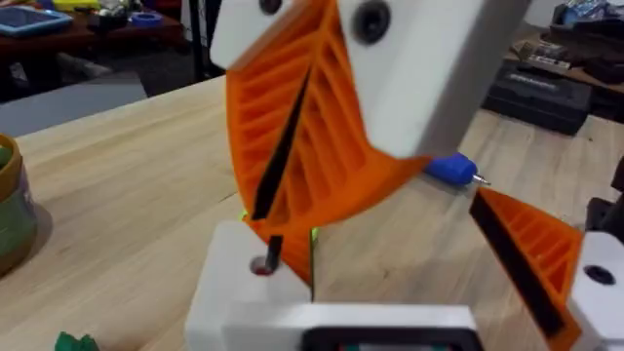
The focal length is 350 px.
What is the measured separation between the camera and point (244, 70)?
14.6 cm

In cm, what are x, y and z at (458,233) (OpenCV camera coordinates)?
(17.9, 6.5, 42.5)

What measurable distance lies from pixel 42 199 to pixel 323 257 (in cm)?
32.7

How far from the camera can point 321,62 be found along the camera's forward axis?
120 millimetres

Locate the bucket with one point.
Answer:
(8, 185)

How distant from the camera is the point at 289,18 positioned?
12.5 cm

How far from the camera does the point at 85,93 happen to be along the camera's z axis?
3.604 feet

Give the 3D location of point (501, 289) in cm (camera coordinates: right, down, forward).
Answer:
(19.7, 11.2, 36.2)

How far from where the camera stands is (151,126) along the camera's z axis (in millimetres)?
567

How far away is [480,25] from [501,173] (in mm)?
535

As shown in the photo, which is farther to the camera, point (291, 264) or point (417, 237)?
point (417, 237)

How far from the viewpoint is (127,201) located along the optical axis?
0.418m

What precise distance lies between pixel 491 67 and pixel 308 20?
63 mm

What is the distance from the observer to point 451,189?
1.635 feet

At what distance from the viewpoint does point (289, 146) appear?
139mm

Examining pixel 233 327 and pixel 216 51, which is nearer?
pixel 233 327

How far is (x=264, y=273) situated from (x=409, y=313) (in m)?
0.081

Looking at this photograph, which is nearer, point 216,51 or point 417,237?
point 216,51
